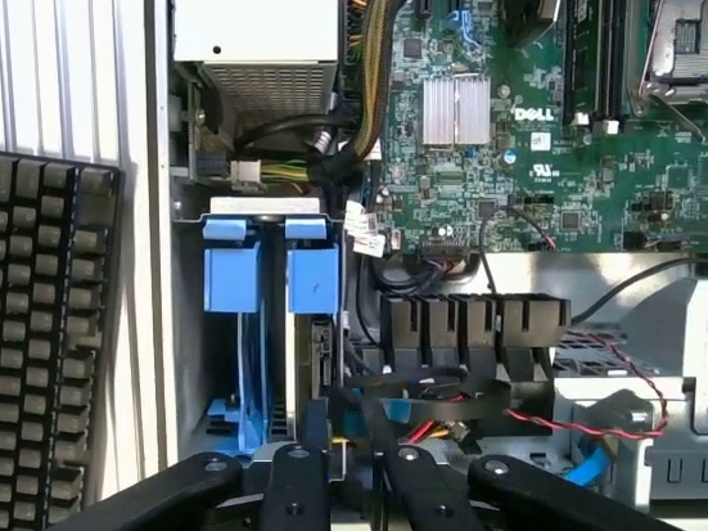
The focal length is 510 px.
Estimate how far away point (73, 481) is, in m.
0.35
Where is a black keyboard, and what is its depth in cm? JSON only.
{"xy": [16, 334], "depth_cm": 33.6}
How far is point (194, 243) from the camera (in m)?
0.22
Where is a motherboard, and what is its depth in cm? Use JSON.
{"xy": [553, 97], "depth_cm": 33.7}
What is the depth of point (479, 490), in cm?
9.6
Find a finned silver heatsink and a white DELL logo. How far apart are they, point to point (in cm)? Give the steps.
Finned silver heatsink: at (458, 100), depth ~ 32.9 cm
White DELL logo: at (521, 113), depth ~ 33.8 cm
Gap in the image plane ~ 4.6 cm
Depth gap = 33.8 - 32.9 = 0.9 cm
Total distance = sqrt(gap in the image plane**2 + depth gap**2) = sqrt(4.6**2 + 0.9**2) = 4.7 cm
